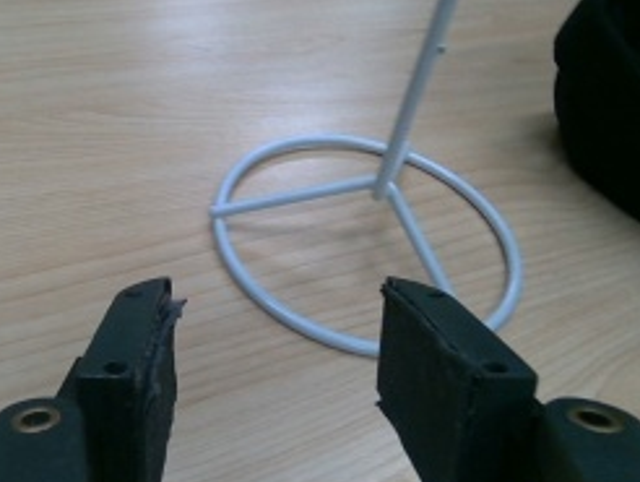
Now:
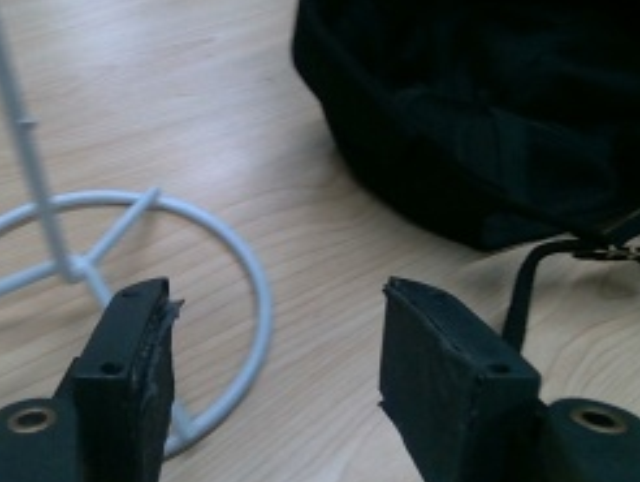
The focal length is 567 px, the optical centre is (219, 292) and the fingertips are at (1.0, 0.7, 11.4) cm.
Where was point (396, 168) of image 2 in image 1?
out of view
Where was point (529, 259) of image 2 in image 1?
out of view
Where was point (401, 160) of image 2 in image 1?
out of view
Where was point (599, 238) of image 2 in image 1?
out of view
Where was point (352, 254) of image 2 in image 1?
[580, 231]
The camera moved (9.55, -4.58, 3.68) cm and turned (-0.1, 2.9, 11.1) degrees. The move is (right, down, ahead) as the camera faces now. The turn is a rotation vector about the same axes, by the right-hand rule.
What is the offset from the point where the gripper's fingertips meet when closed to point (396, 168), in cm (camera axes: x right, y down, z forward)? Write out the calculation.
Match in image 1: out of view, so can't triangulate
Depth ~ 23.4 cm
Right of the camera = (x - centre x) * depth / focal length = (396 - 219) * 23.4 / 567 = 7.3 cm
Down from the camera = (y - centre y) * depth / focal length = (168 - 292) * 23.4 / 567 = -5.1 cm
Offset = (right, down, depth) - fingertips = (7.3, -5.1, 23.4) - (1.0, 0.7, 11.4) = (6.3, -5.8, 12.0) cm
Would closing now pinch that exact spot? no
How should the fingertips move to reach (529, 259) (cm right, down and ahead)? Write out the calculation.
Match in image 1: out of view, so can't triangulate
Depth ~ 22.8 cm
Right of the camera = (x - centre x) * depth / focal length = (529 - 219) * 22.8 / 567 = 12.5 cm
Down from the camera = (y - centre y) * depth / focal length = (259 - 292) * 22.8 / 567 = -1.3 cm
Offset = (right, down, depth) - fingertips = (12.5, -1.3, 22.8) - (1.0, 0.7, 11.4) = (11.5, -2.0, 11.4) cm
Would closing now pinch that exact spot? no
